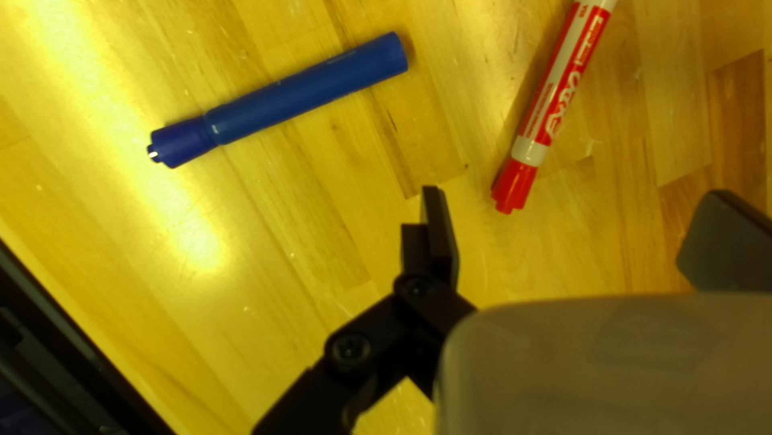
> how long is the blue marker at (301, 96)
~11.9 cm
> Distance, the blue marker at (301, 96) to the red marker at (560, 92)?
~12.2 cm
> How far from the camera would you say the red marker at (560, 92) is?
~20.4 cm
